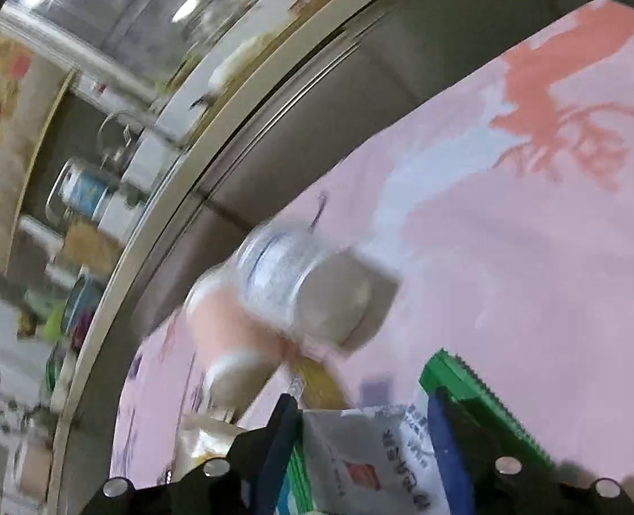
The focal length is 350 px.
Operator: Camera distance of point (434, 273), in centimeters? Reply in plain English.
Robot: Point (434, 273) sits about 15.7 cm away.
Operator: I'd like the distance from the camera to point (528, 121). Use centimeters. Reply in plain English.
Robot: Close to 15.7 cm.
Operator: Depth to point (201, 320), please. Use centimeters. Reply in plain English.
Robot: Close to 21.2 cm.
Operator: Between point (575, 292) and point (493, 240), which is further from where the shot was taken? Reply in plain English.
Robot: Farther: point (493, 240)
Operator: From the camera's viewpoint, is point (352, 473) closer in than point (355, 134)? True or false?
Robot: true
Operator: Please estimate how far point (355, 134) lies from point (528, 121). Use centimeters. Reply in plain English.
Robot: The distance is about 43.9 cm.
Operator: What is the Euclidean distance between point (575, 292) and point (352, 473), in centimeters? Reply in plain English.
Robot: Roughly 10.0 cm in a straight line.
